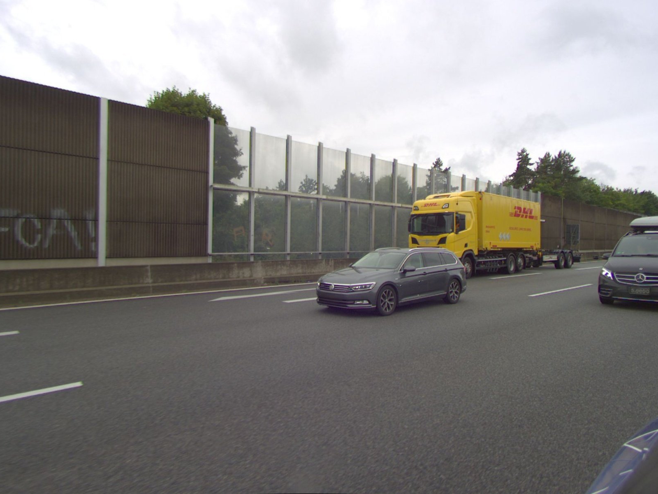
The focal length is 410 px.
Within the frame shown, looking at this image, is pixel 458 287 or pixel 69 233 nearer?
pixel 458 287

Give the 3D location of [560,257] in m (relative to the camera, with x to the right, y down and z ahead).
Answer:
(14.94, 0.64, 27.25)

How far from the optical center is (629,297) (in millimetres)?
10111

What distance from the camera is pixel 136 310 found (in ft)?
30.7

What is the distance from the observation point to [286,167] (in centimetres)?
1881

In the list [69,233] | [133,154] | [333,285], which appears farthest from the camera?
[133,154]

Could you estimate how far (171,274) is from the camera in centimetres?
1355

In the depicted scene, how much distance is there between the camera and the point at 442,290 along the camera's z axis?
34.2 ft

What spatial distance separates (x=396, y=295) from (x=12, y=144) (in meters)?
11.9

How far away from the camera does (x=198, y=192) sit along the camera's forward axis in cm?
1574

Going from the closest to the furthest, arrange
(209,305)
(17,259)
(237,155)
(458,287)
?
(209,305) < (458,287) < (17,259) < (237,155)

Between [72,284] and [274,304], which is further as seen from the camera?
[72,284]

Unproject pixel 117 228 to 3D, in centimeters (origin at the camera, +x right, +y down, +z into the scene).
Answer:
(-732, -62, 1379)

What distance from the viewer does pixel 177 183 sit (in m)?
15.2

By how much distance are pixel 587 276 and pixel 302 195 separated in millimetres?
13916

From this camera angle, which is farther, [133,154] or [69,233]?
[133,154]

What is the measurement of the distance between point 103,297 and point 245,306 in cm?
499

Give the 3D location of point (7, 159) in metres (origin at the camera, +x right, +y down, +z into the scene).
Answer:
(-9.51, -2.47, 11.60)

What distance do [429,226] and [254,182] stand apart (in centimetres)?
890

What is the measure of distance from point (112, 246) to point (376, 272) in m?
9.79

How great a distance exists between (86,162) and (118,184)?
3.87 feet

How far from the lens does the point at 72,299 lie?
37.5ft

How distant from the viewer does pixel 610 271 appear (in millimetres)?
10682
